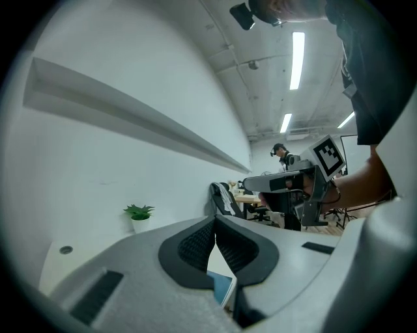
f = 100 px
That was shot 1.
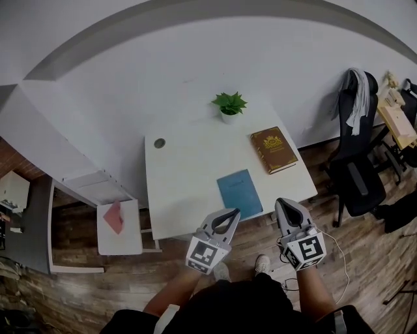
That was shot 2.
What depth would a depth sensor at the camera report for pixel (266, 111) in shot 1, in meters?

2.7

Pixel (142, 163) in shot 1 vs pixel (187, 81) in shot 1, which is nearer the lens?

pixel (142, 163) in shot 1

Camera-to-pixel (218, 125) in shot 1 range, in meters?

1.3

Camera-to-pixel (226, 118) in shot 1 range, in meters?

1.7

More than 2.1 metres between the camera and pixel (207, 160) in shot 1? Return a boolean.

False

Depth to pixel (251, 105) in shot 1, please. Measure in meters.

2.5

